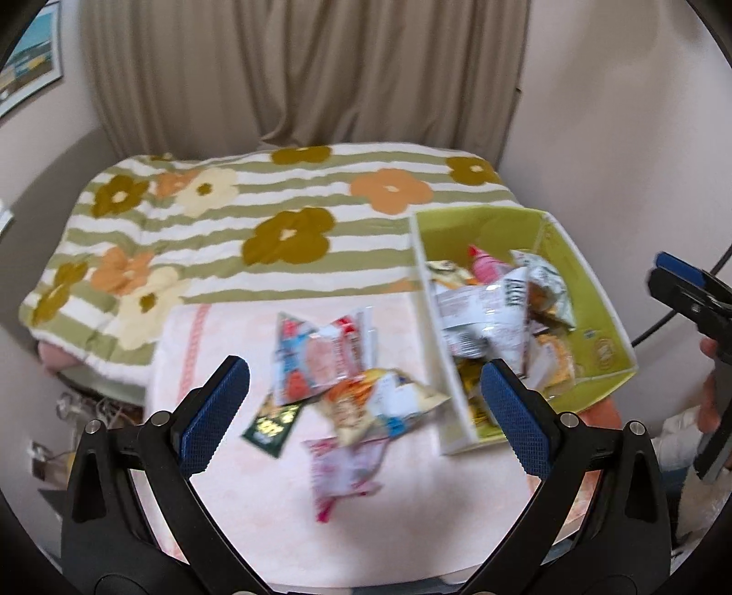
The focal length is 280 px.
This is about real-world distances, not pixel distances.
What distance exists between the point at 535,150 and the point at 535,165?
0.069 m

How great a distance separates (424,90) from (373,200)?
0.714 metres

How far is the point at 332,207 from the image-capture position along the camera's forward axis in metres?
0.901

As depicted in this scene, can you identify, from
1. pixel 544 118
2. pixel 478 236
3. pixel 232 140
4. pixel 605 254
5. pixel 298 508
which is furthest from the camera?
pixel 232 140

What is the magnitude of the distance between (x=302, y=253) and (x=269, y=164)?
571mm

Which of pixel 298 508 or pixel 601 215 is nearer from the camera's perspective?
pixel 298 508

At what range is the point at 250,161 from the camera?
107.4 centimetres

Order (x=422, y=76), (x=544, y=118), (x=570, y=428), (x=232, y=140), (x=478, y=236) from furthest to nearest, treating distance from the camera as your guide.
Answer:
(x=232, y=140)
(x=422, y=76)
(x=544, y=118)
(x=478, y=236)
(x=570, y=428)

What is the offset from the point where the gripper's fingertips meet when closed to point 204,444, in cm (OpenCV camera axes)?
(-5.0, 1.5, -6.5)

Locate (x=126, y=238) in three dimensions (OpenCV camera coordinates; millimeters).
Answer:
(-868, -156, 740)

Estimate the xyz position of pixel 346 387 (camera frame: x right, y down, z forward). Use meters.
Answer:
(-0.020, 0.107, 0.273)

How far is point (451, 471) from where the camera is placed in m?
0.275

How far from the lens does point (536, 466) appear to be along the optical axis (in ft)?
0.191

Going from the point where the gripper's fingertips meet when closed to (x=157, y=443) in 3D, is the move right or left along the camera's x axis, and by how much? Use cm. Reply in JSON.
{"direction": "left", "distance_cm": 5.6}

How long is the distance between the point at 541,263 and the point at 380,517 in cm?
39.0

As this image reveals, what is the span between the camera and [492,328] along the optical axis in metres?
0.250

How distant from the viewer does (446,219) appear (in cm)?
40.2

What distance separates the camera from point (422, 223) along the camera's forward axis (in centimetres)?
39.2

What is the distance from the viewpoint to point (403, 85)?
108.5 centimetres

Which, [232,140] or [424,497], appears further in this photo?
[232,140]

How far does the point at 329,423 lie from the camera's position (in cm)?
31.7

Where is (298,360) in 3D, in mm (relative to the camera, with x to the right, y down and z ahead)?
(-78, 90, 309)

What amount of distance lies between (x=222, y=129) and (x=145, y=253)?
2.652ft

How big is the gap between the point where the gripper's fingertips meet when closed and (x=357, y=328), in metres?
0.215

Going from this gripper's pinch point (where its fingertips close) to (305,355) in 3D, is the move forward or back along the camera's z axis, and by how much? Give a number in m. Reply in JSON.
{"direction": "forward", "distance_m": 0.175}

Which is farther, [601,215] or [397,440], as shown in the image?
[601,215]

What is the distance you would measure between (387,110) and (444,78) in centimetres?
33.8
